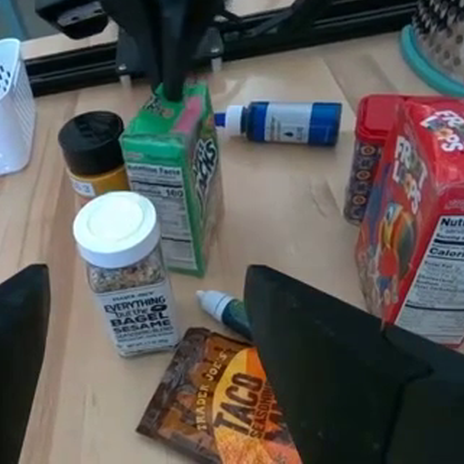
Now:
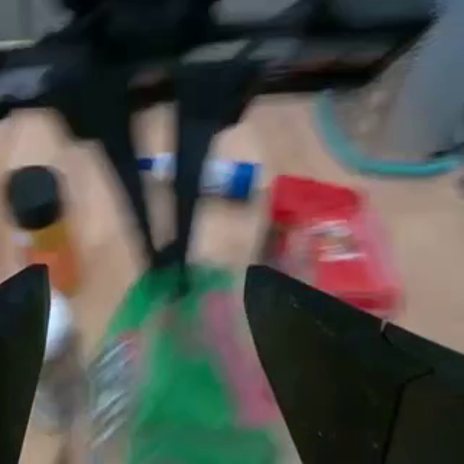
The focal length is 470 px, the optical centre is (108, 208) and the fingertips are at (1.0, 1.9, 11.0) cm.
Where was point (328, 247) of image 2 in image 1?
[442, 138]
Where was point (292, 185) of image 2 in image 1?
[381, 105]
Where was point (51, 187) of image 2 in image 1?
[108, 129]
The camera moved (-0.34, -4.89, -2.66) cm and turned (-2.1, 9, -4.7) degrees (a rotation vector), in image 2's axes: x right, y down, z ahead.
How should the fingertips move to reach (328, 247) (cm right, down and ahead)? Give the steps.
In image 1: (442, 138)
Lens distortion: small
With the camera's turn undone = (442, 138) rotated by (2.1, -9, 4.7) degrees = (347, 150)
Parallax in y = 150 - 247 = -97 px
Pixels from centre = 150 - 208 = -58 px
Depth = (focal length * move down - pixels from centre * move ahead) / parallax = (470 * (-4.89) - (-58) * (-2.66)) / (-97) = (-2298.3 - 154.28) / (-97) = -2452.58 / (-97) = 25.3 cm
Right of the camera ~ 12.0 cm
Down from the camera ~ 2.2 cm
From the fingertips = (right, down, depth) - fingertips = (12.0, 2.2, 25.3) - (1.0, 1.9, 11.0) = (11.0, 0.3, 14.3) cm
Between the fingers? no
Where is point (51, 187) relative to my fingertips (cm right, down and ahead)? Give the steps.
In image 1: (108, 129)
Lens distortion: small
With the camera's turn undone = (108, 129) rotated by (2.1, -9, 4.7) degrees = (41, 107)
Parallax in y = 107 - 187 = -80 px
Pixels from centre = 107 - 208 = -101 px
Depth = (focal length * move down - pixels from centre * move ahead) / parallax = (470 * (-4.89) - (-101) * (-2.66)) / (-80) = (-2298.3 - 268.66) / (-80) = -2566.96 / (-80) = 32.1 cm
Right of the camera = (x - centre x) * depth / focal length = (51 - 108) * 32.1 / 470 = -3.9 cm
Down from the camera = (y - centre y) * depth / focal length = (187 - 208) * 32.1 / 470 = -1.4 cm
From the fingertips = (right, down, depth) - fingertips = (-3.9, -1.4, 32.1) - (1.0, 1.9, 11.0) = (-4.9, -3.3, 21.1) cm
Between the fingers? no
